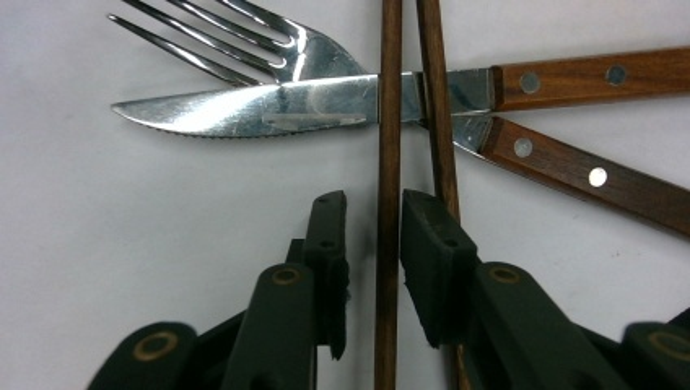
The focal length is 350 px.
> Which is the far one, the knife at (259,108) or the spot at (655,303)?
spot at (655,303)
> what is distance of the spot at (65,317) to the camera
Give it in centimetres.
11.0
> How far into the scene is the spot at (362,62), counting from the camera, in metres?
0.109
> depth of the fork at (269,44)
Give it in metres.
0.103
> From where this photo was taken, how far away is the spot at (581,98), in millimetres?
105
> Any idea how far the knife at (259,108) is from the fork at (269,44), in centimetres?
1.9
